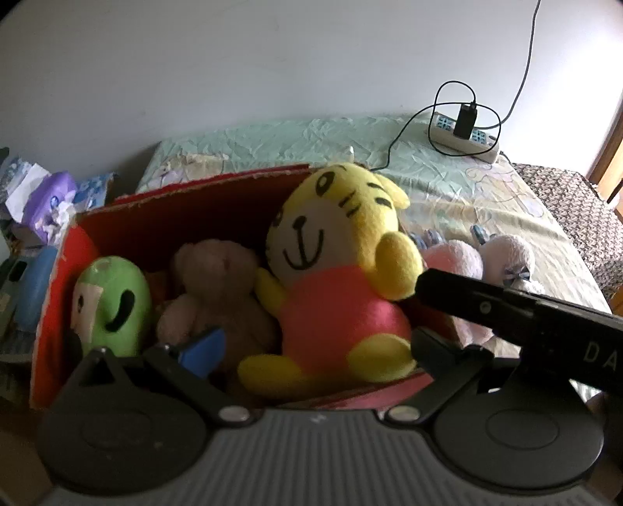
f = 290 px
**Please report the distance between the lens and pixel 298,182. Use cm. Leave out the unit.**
25.3

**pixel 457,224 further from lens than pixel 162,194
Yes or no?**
Yes.

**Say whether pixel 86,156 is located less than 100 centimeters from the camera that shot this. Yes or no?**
Yes.

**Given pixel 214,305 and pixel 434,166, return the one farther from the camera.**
pixel 434,166

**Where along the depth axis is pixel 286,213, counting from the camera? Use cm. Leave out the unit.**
21.5

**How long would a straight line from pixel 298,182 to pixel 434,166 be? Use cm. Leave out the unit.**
34.7

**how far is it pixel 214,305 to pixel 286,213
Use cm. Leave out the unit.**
8.9

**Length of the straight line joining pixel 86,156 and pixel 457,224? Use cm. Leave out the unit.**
79.7

